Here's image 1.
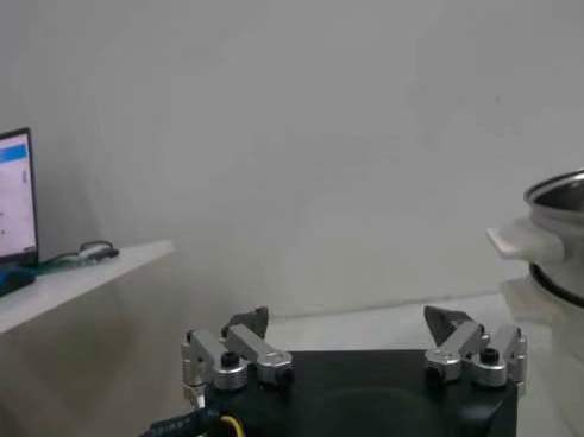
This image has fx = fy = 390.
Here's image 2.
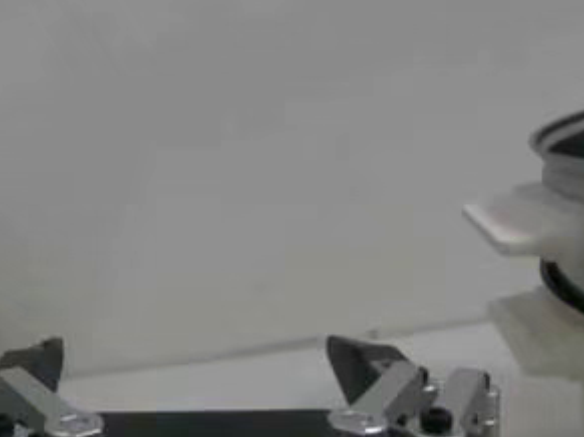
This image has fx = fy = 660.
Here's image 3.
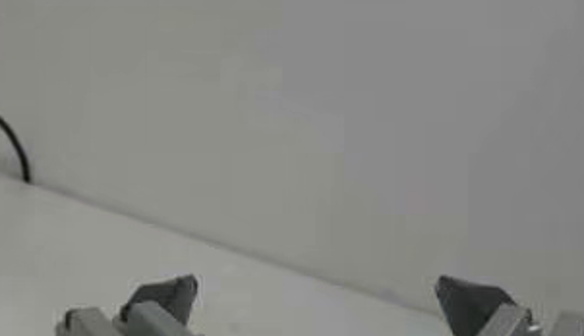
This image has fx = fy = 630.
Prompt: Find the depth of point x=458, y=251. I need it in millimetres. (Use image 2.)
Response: approximately 699 mm

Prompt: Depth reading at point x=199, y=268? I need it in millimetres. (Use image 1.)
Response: approximately 796 mm

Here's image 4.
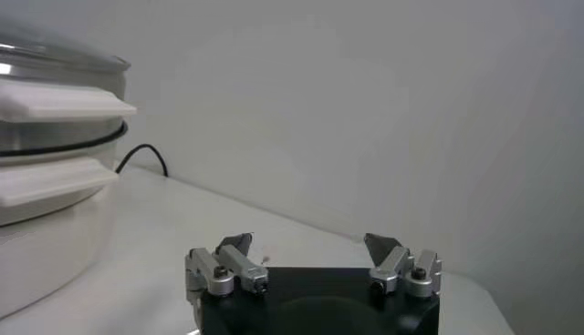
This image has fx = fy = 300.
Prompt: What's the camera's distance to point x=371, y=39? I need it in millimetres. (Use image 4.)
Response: approximately 461 mm

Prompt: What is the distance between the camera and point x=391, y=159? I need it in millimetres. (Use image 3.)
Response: approximately 525 mm

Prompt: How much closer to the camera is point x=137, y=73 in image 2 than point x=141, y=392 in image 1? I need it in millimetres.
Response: 232 mm

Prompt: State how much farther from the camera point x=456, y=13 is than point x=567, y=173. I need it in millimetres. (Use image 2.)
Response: approximately 322 mm

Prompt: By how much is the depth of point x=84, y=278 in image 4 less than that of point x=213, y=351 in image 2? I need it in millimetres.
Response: 396 mm

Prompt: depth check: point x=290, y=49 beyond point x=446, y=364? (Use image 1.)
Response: yes

